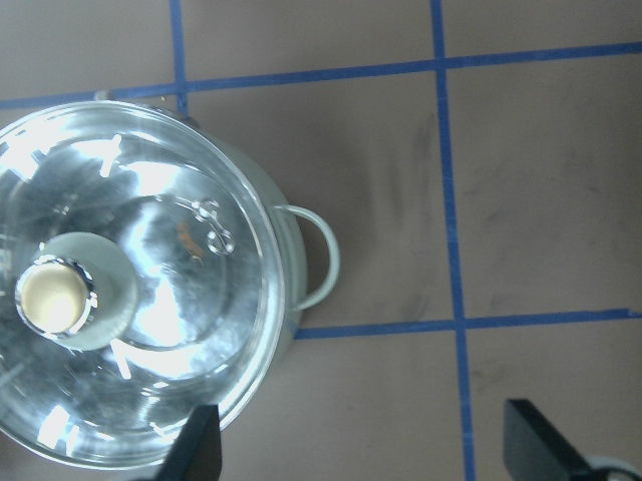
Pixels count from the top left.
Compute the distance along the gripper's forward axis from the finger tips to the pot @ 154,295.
roughly 22.8 centimeters
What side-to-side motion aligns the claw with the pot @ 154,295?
left: 15.3 centimeters
